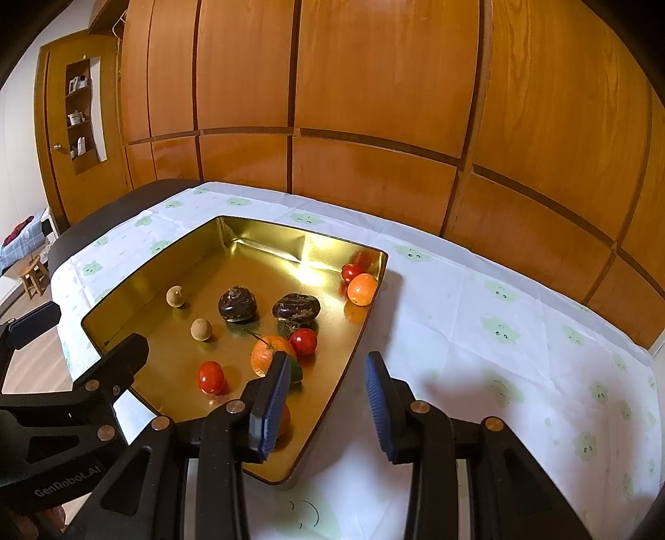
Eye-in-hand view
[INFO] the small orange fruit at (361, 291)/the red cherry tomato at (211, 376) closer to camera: red cherry tomato
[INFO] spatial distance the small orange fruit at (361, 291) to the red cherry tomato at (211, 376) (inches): 7
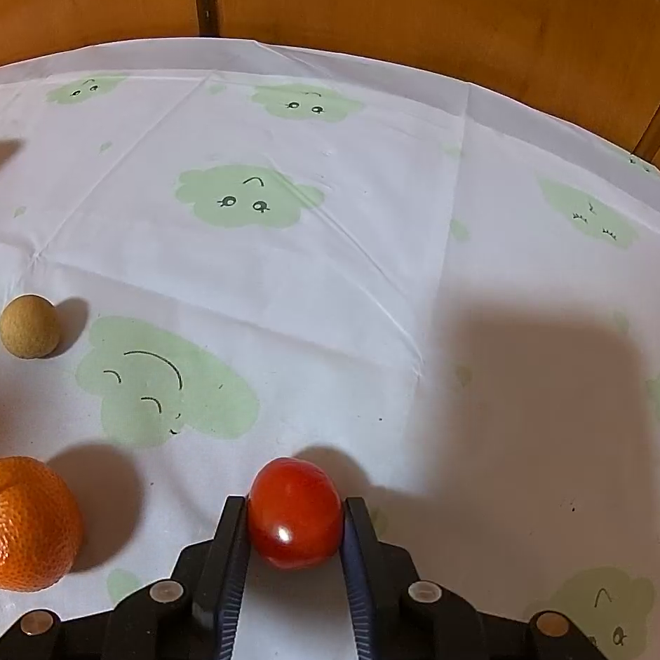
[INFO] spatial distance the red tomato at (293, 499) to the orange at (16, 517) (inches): 3
